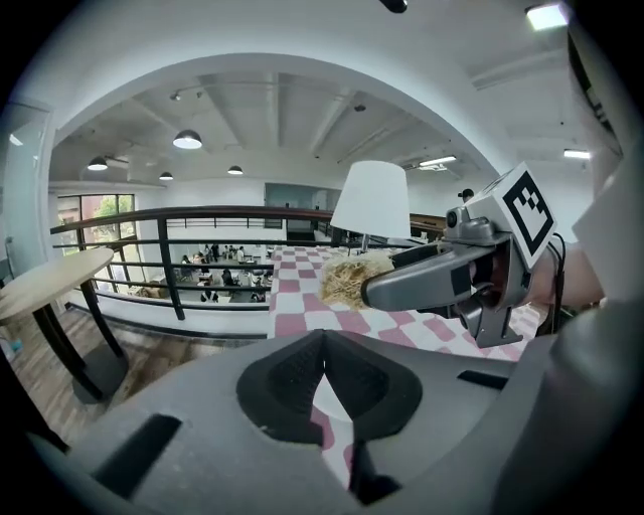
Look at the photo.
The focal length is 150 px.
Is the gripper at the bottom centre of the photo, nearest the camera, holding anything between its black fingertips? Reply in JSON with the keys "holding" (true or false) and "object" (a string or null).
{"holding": false, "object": null}
Estimate the distance between the camera and the spot located at (346, 280). Use a full sentence.
Relative to the camera, the spot located at (346, 280) sits at a depth of 0.13 metres.
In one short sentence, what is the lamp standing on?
The lamp is standing on the table with the checked cloth.
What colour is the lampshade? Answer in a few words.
White
